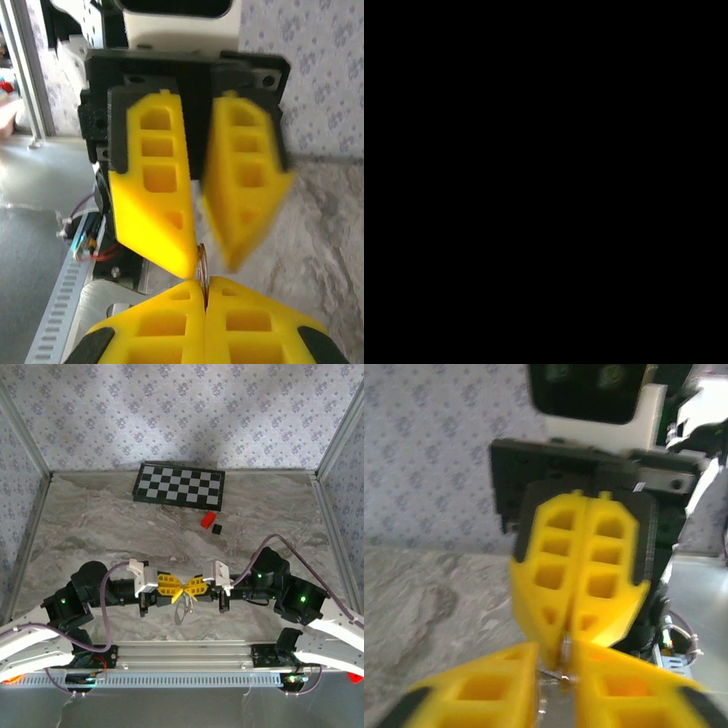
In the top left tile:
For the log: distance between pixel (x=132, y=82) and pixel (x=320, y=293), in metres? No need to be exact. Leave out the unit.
0.45
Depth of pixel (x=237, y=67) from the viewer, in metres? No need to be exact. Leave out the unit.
0.13
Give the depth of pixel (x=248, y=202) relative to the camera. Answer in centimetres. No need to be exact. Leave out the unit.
9
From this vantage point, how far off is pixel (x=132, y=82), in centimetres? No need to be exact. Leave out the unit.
13
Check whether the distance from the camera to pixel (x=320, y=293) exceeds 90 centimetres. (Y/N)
N
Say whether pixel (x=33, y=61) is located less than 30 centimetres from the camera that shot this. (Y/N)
N
